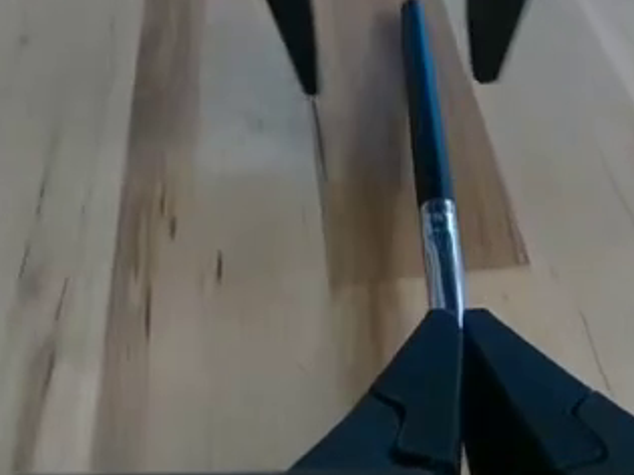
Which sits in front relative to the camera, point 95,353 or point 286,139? Point 95,353.
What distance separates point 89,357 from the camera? Around 5.1 inches.
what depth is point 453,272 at Around 4.8 inches.
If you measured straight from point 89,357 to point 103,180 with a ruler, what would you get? Around 1.7 inches.
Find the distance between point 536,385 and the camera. Around 2.9 inches.
